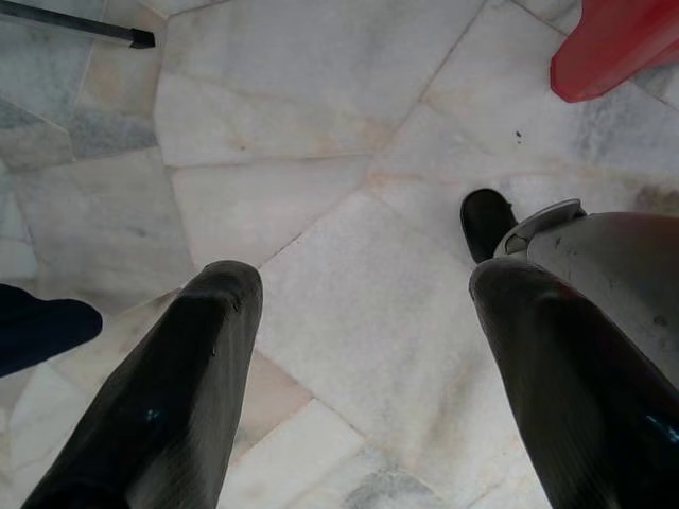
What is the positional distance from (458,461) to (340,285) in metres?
0.325

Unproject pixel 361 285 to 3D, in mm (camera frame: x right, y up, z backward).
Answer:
(28, -46, -656)

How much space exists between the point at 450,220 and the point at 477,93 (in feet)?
0.585

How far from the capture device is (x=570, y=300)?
0.240 feet

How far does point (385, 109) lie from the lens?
62.0cm

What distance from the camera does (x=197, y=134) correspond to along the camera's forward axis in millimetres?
678

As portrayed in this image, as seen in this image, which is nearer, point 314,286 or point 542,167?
point 542,167

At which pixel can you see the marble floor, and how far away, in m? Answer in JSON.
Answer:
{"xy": [317, 159], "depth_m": 0.646}

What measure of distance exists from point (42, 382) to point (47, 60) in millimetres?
583

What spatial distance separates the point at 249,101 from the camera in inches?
25.76

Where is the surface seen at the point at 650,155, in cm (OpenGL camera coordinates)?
(41.0, 13.4, -57.0)

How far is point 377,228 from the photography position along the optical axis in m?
0.642

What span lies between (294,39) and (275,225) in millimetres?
276

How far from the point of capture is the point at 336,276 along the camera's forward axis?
661 mm

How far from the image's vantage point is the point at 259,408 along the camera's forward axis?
2.341 feet

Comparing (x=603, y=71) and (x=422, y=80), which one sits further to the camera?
(x=422, y=80)

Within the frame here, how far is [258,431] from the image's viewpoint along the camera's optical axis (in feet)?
2.361

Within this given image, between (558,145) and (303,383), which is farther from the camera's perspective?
(303,383)
